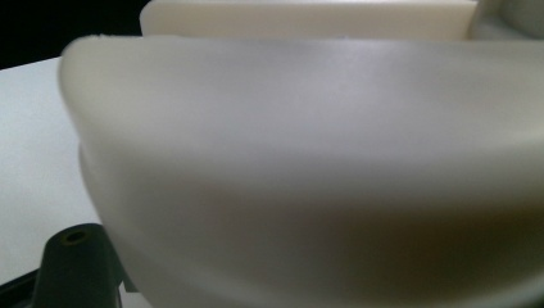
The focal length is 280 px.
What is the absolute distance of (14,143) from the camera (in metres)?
0.210

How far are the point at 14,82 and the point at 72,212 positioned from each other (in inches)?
9.37

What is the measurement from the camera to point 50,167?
0.622ft

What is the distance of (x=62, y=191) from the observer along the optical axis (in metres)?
0.172

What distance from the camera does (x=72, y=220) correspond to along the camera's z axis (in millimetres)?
155

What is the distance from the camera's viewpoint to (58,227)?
15.1 cm

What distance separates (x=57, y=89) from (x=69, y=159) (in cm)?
13.8

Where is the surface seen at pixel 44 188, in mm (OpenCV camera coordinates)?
(-143, 22, 174)

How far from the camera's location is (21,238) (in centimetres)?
14.5

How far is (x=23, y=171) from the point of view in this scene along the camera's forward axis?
0.610 ft

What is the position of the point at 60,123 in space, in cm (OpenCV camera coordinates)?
(-17.7, -2.5, 23.3)

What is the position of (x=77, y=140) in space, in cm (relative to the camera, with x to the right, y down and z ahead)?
(-15.0, -1.0, 21.4)

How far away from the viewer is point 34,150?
20.3cm

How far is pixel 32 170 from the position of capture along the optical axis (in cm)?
18.8
